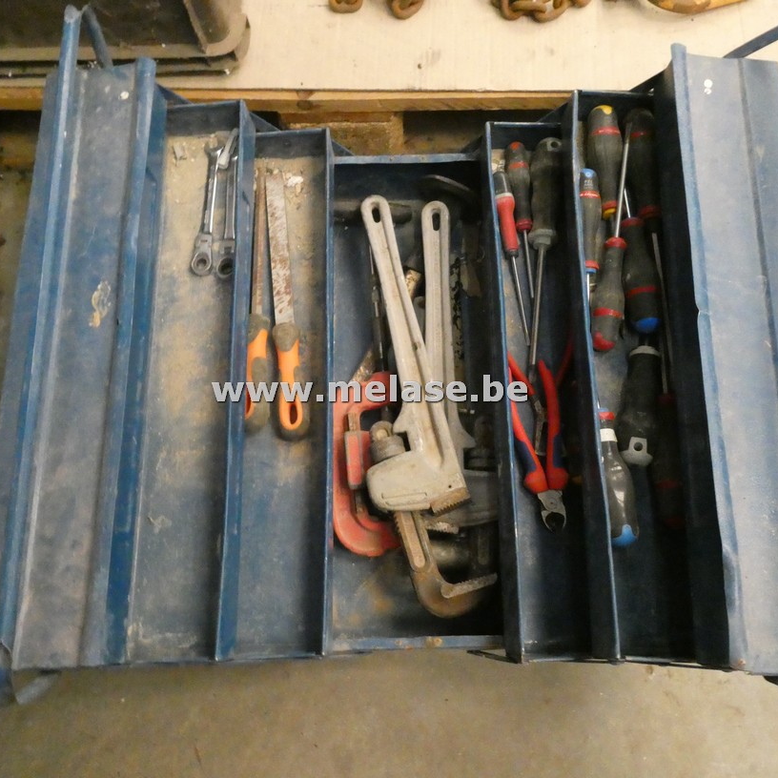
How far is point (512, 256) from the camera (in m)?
0.759
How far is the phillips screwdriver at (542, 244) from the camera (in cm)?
76.4
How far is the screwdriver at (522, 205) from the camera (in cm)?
78.0
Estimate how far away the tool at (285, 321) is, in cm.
77.9
